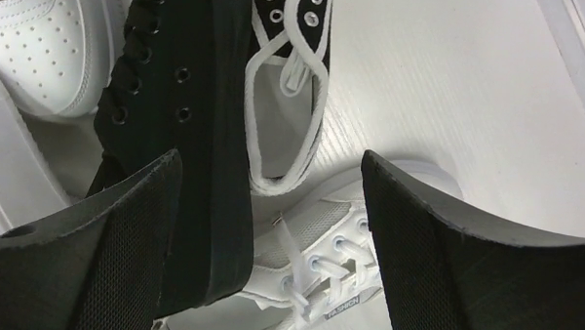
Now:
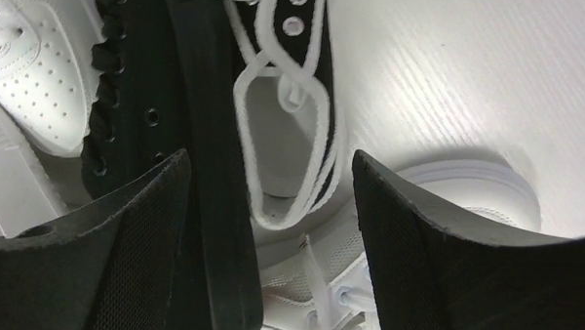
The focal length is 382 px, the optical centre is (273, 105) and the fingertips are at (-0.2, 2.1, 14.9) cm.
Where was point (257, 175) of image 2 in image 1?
[257, 143]
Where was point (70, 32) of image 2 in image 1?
out of view
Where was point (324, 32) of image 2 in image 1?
[329, 30]
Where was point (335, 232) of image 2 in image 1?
[308, 211]
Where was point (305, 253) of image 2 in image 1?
[280, 228]
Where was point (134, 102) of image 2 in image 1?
[168, 59]
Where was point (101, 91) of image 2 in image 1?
[133, 46]
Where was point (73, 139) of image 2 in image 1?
[63, 100]
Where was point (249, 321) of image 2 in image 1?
[239, 275]
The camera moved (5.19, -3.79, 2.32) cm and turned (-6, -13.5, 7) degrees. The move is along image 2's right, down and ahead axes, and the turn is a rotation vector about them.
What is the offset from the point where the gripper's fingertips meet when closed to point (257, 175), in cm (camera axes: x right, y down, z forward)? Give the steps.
In image 1: (257, 143)
Lens distortion: small
With the camera's turn undone = (257, 143) rotated by (6, 13.5, -7) degrees = (350, 99)
Shift in x = 350 − 257 = 93 px
Pixels from centre = 350 − 273 = 77 px
Depth = (focal length × move right − pixels from centre × move ahead) ÷ shift = (382 × 5.19 − 77 × 2.32) ÷ 93 = (1982.58 − 178.64) ÷ 93 = 1803.94 ÷ 93 = 19.4 cm
Right of the camera = (x − centre x) × depth ÷ focal length = (257 − 273) × 19.4 ÷ 382 = -0.8 cm
Down from the camera = (y − centre y) × depth ÷ focal length = (175 − 105) × 19.4 ÷ 382 = 3.6 cm
Offset = (right, down, depth) − fingertips = (-0.8, 3.6, 19.4) − (-0.2, 2.1, 14.9) = (-0.6, 1.5, 4.5) cm
Between the fingers? no
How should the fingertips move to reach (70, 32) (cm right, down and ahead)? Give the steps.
In image 1: out of view, so can't triangulate
Estimated depth ≈ 22.8 cm
Right of the camera ≈ -12.3 cm
Down from the camera ≈ -4.4 cm
Offset = (right, down, depth) − fingertips = (-12.3, -4.4, 22.8) − (-0.2, 2.1, 14.9) = (-12.1, -6.5, 7.9) cm
Between the fingers? no
